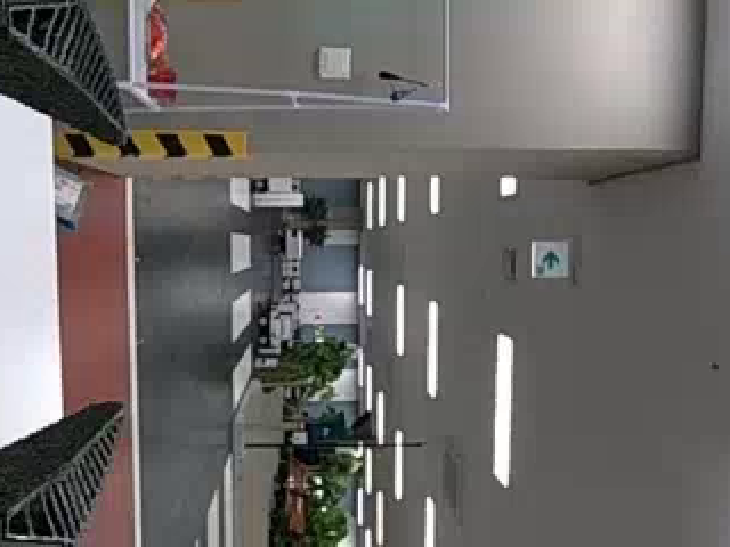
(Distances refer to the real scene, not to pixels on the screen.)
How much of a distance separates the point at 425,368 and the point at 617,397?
4.515 metres

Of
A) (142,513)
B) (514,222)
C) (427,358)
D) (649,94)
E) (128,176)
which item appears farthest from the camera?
(427,358)

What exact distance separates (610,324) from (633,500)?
895 millimetres

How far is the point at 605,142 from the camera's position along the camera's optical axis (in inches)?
83.55

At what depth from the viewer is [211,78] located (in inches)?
76.68

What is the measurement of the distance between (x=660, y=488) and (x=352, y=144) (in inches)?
83.95

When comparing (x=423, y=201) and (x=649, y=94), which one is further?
(x=423, y=201)

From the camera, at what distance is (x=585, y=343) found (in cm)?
306.8

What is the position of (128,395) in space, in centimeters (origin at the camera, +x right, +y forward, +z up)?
(-145.3, 292.4, -75.2)

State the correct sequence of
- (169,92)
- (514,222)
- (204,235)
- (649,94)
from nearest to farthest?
(169,92) → (649,94) → (514,222) → (204,235)

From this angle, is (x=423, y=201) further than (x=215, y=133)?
Yes

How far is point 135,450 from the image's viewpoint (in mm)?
3042

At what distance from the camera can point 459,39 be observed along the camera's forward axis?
6.673 feet

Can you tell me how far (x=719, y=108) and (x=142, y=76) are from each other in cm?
222.8

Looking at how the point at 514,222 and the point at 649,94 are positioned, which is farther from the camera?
the point at 514,222

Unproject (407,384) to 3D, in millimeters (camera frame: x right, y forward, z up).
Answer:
(692, 8405, -1860)

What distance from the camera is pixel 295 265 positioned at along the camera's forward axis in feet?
41.205

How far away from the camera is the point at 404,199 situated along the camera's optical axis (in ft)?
28.276

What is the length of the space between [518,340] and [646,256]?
5.299 ft

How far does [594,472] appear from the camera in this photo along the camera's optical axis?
2954mm

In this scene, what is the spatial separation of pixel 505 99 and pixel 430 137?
34.8cm

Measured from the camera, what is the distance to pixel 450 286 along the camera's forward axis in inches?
235.32

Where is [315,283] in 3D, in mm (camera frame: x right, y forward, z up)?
(-1275, 12623, -260)
